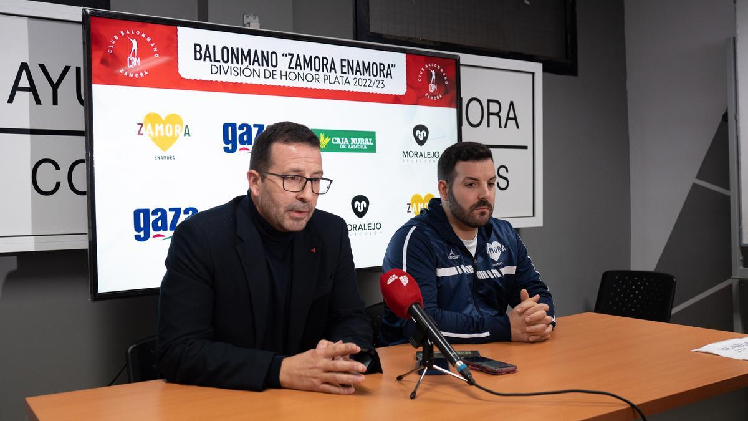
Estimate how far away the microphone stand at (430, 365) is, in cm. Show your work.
Opposite edges: (425, 338), (466, 381)
Physical size across the view ≈ 14.8 cm
Size in the image = sqrt((466 - 425)^2 + (381 - 338)^2) = 59 px
Focal length ≈ 620 px
Depth = focal length * physical size / size in the image = 620 * 14.8 / 59 = 155.5 cm
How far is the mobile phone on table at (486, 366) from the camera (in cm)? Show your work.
Opposite edges: (462, 358), (515, 372)
Physical size across the view ≈ 15.3 cm
Size in the image = sqrt((515 - 462)^2 + (372 - 358)^2) = 55 px
Depth = focal length * physical size / size in the image = 620 * 15.3 / 55 = 172.5 cm
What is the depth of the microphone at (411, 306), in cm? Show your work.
Opposite edges: (400, 269), (469, 383)
Physical size across the view ≈ 32.8 cm
Size in the image = sqrt((469 - 400)^2 + (383 - 269)^2) = 133 px
Depth = focal length * physical size / size in the image = 620 * 32.8 / 133 = 152.9 cm
